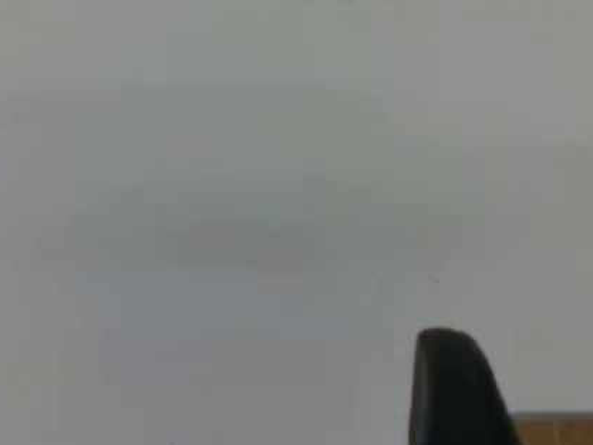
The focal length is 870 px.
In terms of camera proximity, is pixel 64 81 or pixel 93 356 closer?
pixel 93 356

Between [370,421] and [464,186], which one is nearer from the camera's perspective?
[370,421]

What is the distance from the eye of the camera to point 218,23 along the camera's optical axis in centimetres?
56.3

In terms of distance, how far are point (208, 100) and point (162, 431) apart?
8.00 inches

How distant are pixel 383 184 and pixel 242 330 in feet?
0.401

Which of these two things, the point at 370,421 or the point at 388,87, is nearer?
the point at 370,421

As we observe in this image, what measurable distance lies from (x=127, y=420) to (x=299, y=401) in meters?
0.091

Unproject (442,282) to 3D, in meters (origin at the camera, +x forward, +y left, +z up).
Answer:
(0.496, -0.082, -0.034)

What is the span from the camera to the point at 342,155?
20.74 inches

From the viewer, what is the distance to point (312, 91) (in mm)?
544

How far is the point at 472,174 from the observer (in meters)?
0.524

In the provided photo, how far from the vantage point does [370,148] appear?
0.529m

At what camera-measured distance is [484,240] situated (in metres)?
0.506

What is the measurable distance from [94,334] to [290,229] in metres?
0.125

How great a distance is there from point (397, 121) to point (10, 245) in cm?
24.2

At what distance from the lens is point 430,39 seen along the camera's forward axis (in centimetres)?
56.3

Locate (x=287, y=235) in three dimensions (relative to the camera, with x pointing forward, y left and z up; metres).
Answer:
(0.505, 0.005, -0.007)

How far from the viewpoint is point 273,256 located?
0.499 metres

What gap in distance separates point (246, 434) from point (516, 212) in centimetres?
20.1

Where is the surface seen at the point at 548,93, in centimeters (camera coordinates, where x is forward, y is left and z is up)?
(54.9, -15.7, 8.1)

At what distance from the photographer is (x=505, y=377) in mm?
475
